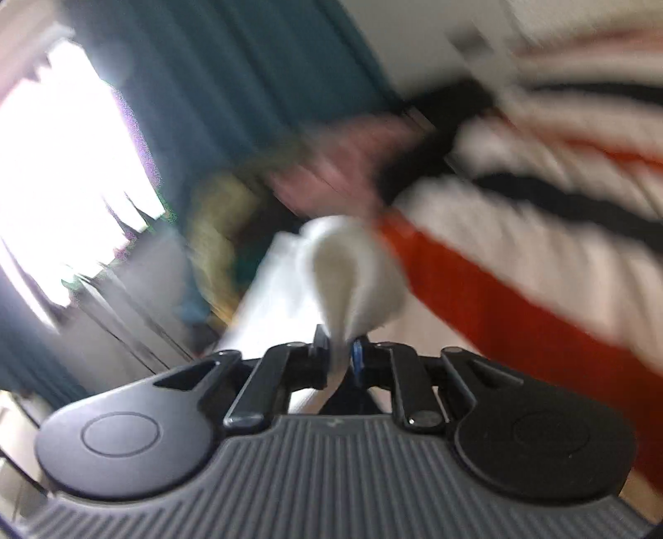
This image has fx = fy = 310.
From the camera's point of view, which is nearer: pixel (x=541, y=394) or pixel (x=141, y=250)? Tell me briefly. The closer one is pixel (x=541, y=394).
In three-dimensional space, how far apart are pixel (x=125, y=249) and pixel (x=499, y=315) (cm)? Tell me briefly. approx 165cm
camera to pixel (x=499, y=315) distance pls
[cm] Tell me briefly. Roughly 28cm from the viewpoint.
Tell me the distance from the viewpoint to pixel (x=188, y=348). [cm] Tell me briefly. Estimated at 145cm.
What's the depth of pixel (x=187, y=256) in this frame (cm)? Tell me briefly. I'd say 139cm.
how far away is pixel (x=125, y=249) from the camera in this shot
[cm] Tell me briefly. About 133cm.
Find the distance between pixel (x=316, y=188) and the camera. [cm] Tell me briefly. It's about 106cm away.
